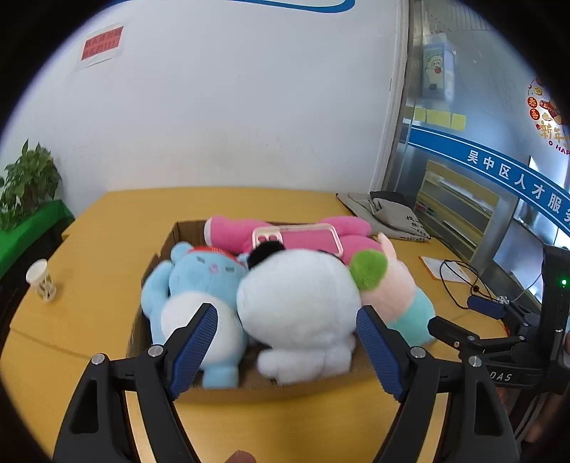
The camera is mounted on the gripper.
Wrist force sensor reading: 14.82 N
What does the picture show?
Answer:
A black gripper is held over a box of colourful plush toys on a yellow wooden table, with a plant, a paper cup and another black robot gripper nearby.
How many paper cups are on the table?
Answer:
There is one paper cup on the table.
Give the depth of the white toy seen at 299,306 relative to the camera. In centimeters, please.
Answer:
19.2 cm
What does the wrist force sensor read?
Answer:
14.82 N
